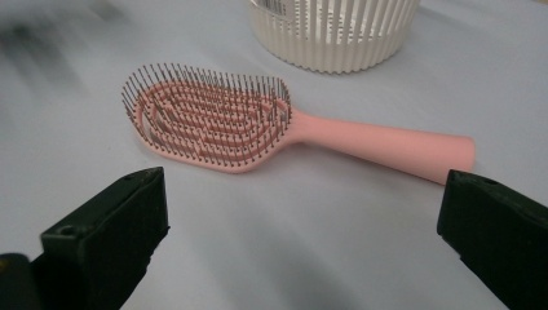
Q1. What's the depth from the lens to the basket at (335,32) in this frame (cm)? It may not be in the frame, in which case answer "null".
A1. 20 centimetres.

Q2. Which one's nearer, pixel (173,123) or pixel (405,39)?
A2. Pixel (173,123).

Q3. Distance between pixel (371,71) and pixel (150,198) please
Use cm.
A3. 21 centimetres.

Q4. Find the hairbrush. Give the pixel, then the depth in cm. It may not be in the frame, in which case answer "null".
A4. (213,119), 20 centimetres

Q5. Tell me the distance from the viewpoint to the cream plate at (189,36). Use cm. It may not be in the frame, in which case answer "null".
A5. null

